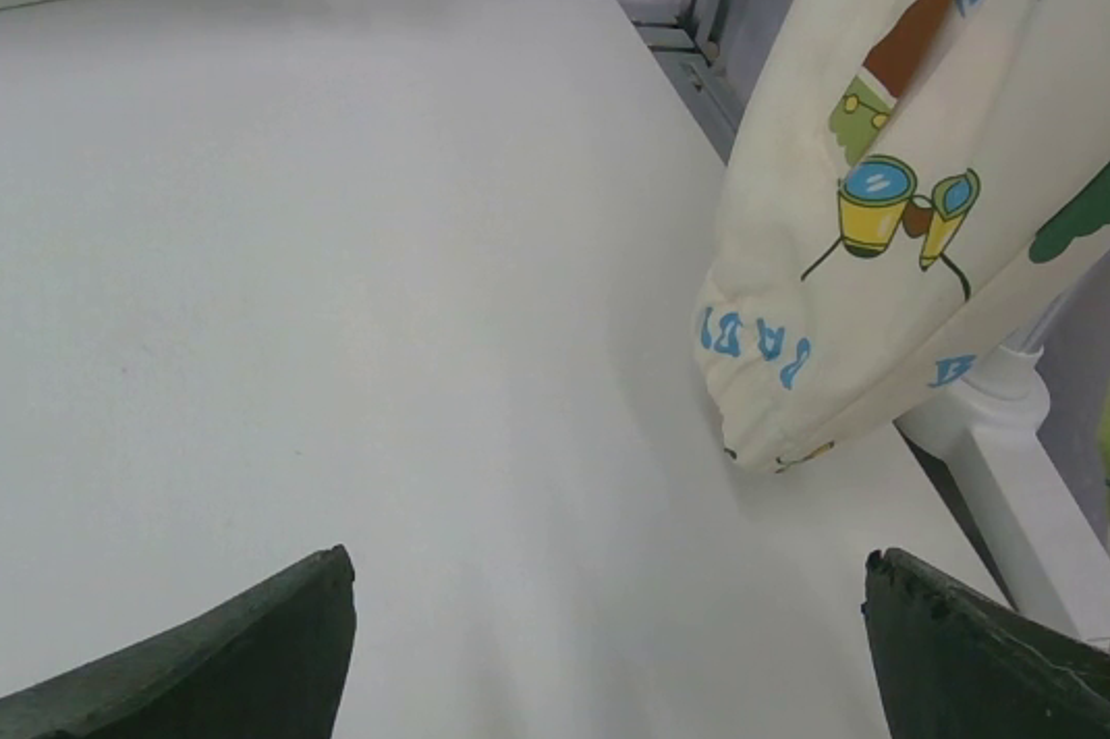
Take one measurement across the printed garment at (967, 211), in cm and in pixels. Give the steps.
Actual size ≈ 9.9 cm
Opposite edges: (733, 151), (1106, 248)
Size in pixels = sqrt((1106 - 733)^2 + (248 - 151)^2) = 385 px
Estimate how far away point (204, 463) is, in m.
0.267
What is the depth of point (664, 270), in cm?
37.5
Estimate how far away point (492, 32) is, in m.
0.470
